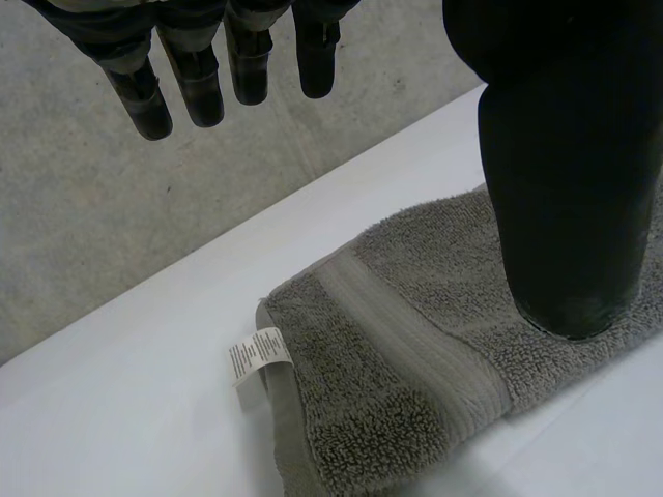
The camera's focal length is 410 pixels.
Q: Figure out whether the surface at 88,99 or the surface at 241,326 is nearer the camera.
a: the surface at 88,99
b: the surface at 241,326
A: b
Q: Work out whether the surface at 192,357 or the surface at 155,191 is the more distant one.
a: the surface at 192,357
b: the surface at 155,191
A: b
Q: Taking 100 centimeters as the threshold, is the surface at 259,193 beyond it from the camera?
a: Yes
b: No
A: b
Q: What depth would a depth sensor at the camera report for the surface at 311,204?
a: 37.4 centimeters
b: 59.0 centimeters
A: b
